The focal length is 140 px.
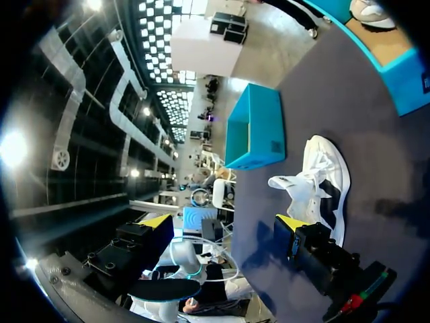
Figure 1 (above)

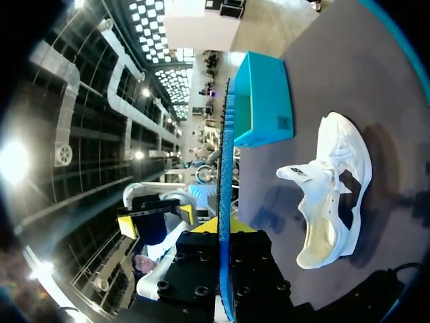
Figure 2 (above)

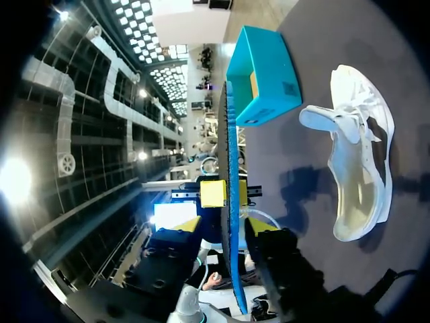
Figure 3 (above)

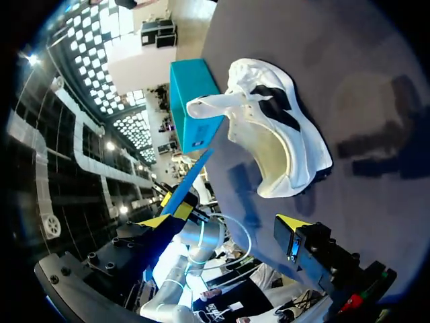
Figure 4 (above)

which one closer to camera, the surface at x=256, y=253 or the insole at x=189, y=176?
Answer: insole at x=189, y=176
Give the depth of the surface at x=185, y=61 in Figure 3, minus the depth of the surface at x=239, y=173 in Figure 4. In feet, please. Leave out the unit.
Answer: 16.8
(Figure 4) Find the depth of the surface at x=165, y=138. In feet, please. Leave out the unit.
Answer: 23.3
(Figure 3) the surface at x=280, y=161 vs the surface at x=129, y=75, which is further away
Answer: surface at x=129, y=75
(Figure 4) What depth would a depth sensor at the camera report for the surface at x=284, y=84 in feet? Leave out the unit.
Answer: 0.6
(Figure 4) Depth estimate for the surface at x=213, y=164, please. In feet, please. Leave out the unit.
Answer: 2.5
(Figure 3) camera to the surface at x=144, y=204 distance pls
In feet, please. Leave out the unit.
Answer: 20.5
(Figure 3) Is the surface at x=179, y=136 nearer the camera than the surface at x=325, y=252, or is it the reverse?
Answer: surface at x=325, y=252
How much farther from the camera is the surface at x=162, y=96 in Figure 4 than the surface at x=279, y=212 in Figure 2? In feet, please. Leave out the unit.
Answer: 18.5
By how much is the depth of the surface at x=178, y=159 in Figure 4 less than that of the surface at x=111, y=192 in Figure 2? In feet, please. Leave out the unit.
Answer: 4.7
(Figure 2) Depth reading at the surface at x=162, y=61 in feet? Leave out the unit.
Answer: 17.4
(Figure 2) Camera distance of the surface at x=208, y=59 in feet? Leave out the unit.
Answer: 18.7
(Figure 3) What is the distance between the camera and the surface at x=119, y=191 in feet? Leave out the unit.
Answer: 15.0
